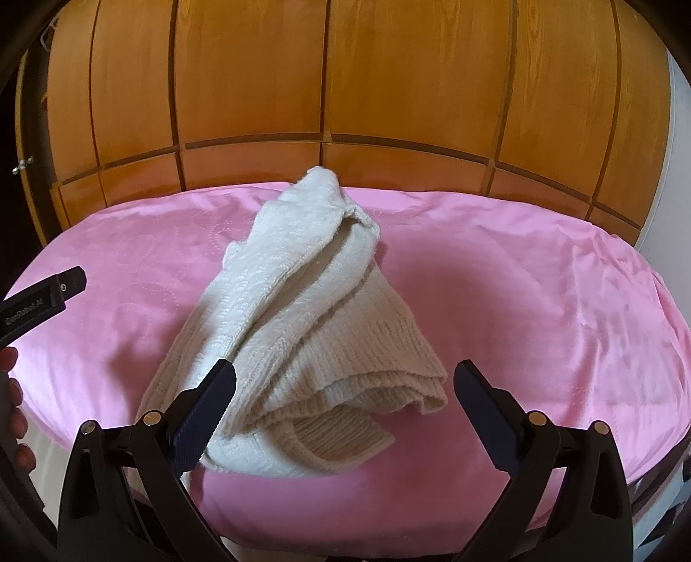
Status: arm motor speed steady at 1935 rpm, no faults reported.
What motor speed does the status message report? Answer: 1935 rpm
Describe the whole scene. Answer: A crumpled cream knitted item lies on a surface covered with pink cloth, with brown wooden panels behind it. Two black gripper fingers reach in from the bottom of the view. At the left edge, a person's fingers and part of a black device can be seen.
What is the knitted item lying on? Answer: A pink cloth
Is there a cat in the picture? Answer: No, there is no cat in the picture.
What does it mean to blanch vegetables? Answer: Boil briefly, then cool in ice water
Verify: the cream knitted garment at (311, 320) has smaller depth from the camera than pixel (136, 203). Write 1 for yes and 0 for no. Answer: 1
